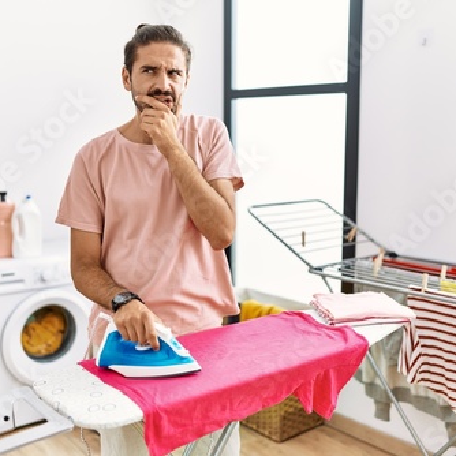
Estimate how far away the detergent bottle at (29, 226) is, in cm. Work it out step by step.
Edge pixels: (28, 194), (28, 257)
True size ≈ 29.0 cm
Size in the image = 257 − 194 = 63 px
Focal length ≈ 640 px
Distance = focal length × true size ÷ size in the image = 640 × 29.0 ÷ 63 = 294.6 cm
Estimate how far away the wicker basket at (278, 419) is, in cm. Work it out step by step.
Edge pixels: (241, 424), (323, 420)
True size ≈ 37.7 cm
Size in the image = √((323 − 241)² + (424 − 420)²) = 82 px
Distance = focal length × true size ÷ size in the image = 640 × 37.7 ÷ 82 = 294.2 cm
